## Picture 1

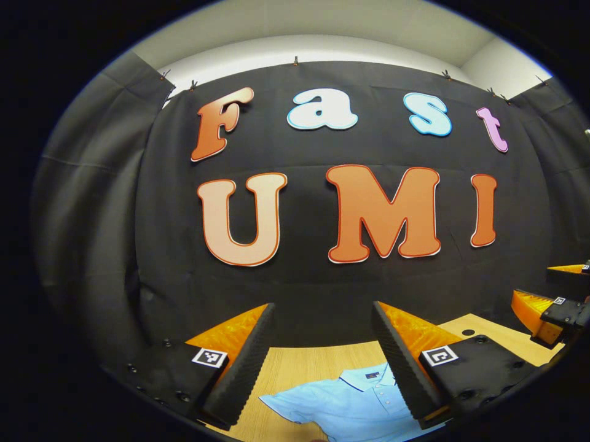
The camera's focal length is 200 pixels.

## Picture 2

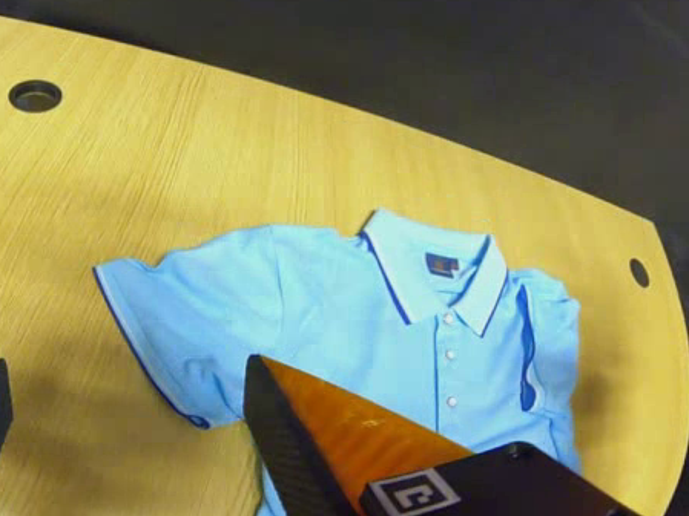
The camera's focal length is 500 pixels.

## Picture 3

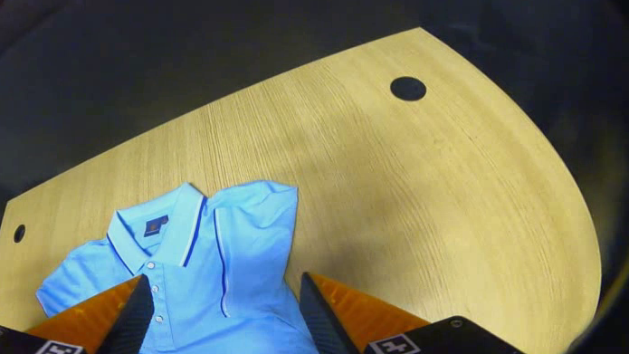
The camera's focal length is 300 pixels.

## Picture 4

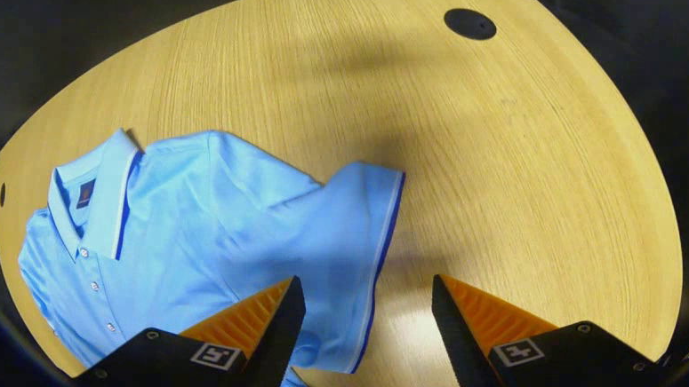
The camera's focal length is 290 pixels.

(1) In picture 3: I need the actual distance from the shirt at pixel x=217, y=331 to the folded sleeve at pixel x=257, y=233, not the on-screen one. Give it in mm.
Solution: 130 millimetres
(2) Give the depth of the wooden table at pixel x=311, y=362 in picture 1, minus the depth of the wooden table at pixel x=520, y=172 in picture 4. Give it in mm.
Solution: 299 millimetres
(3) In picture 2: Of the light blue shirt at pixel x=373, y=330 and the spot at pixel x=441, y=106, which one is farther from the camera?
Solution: The spot at pixel x=441, y=106
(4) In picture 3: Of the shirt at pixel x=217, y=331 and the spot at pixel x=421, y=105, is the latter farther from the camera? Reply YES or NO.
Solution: YES
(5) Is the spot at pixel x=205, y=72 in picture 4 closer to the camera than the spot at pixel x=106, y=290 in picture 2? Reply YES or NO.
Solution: YES
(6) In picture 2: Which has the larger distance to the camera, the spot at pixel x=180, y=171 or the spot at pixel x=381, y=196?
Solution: The spot at pixel x=381, y=196
